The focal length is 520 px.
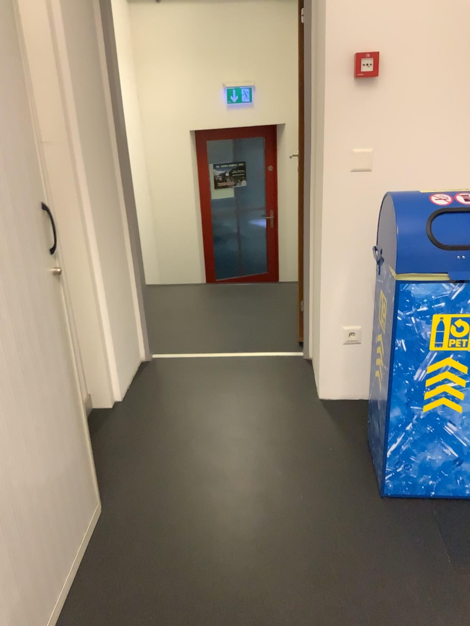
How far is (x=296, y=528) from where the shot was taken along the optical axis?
5.97 ft

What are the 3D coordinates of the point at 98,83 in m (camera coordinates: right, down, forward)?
(-0.60, -0.99, 2.31)

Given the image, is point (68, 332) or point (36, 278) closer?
point (36, 278)

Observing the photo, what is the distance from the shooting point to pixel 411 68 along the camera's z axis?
6.56ft

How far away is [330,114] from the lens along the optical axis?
6.90 feet

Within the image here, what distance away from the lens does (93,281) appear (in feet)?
7.80

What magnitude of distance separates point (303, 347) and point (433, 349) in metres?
1.26

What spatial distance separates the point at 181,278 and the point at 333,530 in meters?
3.44

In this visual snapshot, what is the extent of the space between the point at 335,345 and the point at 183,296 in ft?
5.89

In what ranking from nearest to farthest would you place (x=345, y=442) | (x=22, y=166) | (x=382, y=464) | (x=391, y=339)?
(x=22, y=166) < (x=391, y=339) < (x=382, y=464) < (x=345, y=442)

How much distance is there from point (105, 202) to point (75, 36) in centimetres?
70

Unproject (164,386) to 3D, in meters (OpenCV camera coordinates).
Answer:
(-0.37, 0.42, 2.76)

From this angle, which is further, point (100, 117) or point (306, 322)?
point (306, 322)

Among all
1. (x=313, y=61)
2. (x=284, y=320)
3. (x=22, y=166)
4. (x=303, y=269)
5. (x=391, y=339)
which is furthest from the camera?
(x=284, y=320)

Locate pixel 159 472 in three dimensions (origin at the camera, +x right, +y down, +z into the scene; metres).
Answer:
(-0.31, 0.68, 2.13)

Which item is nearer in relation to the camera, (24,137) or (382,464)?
(24,137)

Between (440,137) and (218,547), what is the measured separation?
176cm

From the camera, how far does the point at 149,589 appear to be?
162cm

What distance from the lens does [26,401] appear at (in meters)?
1.36

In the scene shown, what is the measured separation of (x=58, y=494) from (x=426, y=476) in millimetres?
1265

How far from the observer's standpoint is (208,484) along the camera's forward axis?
205cm

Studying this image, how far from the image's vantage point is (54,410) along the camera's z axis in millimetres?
1539

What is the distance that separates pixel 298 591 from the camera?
5.23 feet
